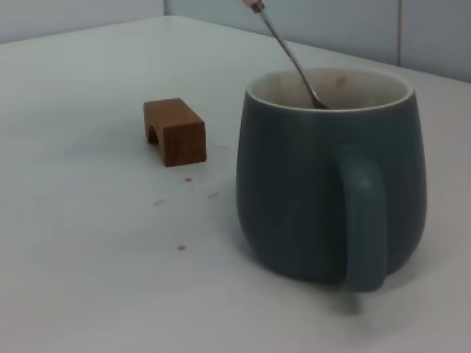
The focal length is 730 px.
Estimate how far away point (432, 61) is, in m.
0.67
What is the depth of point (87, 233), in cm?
41.3
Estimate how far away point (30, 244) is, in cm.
40.4
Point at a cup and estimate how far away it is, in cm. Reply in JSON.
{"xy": [332, 201], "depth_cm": 32.1}
